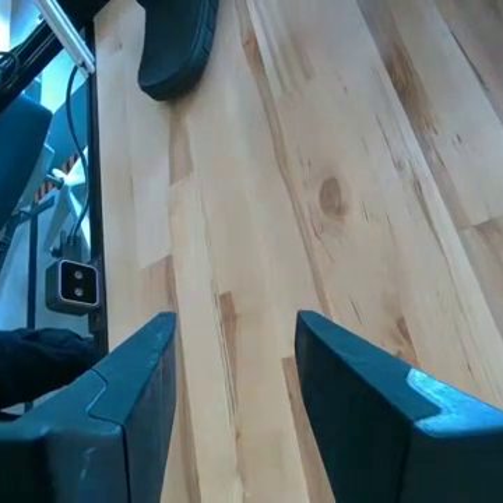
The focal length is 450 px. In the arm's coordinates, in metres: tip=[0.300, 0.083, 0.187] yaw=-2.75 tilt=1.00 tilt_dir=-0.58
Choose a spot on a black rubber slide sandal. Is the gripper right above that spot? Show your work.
Black rubber slide sandal: at (179, 35)
Spot straight below the gripper: (456, 395)
Gap right in the picture: about -0.171 m
Gap up in the picture: about 0.352 m
Picture right, in the arm's axes = (cos(yaw), sin(yaw)) = (cos(-2.75), sin(-2.75)) = (-0.924, -0.382)
Picture up, in the arm's axes = (-sin(yaw), cos(yaw)) = (0.382, -0.924)
Move = gap right * picture right + gap up * picture up = -0.171 * (-0.924, -0.382) + 0.352 * (0.382, -0.924) = (0.292, -0.260) m
Target = tip + move = (0.300, 0.083) + (0.292, -0.260) = (0.592, -0.177) m
Distance to move = sqrt(0.292^2 + (-0.260)^2) = 0.391 m
Lined up (within 0.02 m)? 0.391 >= 0.02, so no
